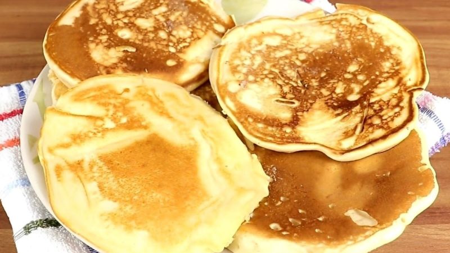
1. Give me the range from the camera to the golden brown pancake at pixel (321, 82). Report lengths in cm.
45
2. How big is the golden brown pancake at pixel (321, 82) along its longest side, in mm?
125
